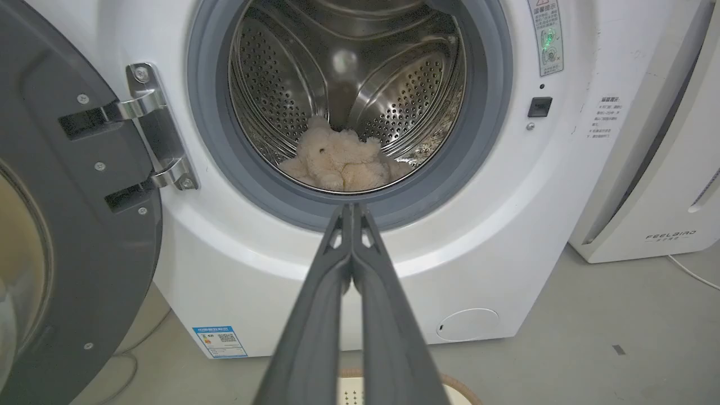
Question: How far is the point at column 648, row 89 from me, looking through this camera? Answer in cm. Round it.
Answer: 51cm.

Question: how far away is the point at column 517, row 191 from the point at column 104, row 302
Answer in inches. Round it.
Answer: 19in.

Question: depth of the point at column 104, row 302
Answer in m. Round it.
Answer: 0.27m.

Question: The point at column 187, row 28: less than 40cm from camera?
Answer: Yes.

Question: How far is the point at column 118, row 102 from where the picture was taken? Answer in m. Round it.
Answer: 0.25m.

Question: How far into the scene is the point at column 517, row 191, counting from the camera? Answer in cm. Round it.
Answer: 36cm.

